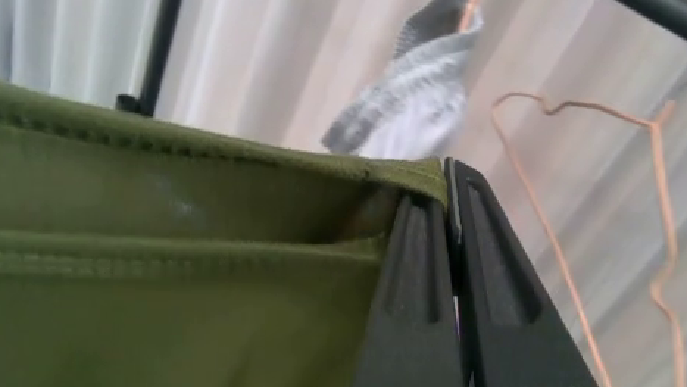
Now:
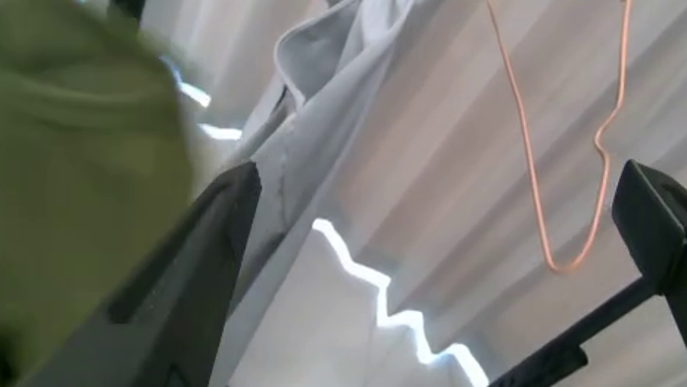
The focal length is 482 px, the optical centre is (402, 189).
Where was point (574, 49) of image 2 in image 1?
[572, 128]
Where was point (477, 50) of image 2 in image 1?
[475, 138]
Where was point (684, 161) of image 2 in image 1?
out of view
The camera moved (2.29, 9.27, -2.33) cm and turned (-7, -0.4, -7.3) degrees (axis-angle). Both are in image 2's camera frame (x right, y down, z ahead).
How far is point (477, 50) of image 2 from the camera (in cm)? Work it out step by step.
Match in image 1: (475, 138)
Lens distortion: small
Corrected for the turn = (475, 138) rotated by (7, 0.4, 7.3) degrees = (490, 88)
Parallax in y = 88 − 50 = 38 px
Pixels from centre = 88 − 189 = -101 px
Depth = (focal length × move down − pixels from centre × move ahead) / parallax = (482 × 9.27 − (-101) × (-2.33)) / 38 = (4468.14 − 235.33) / 38 = 4232.81 / 38 = 111.4 cm
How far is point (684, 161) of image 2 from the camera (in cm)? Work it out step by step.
Match in image 1: out of view, so can't triangulate
Depth ≈ 97.2 cm
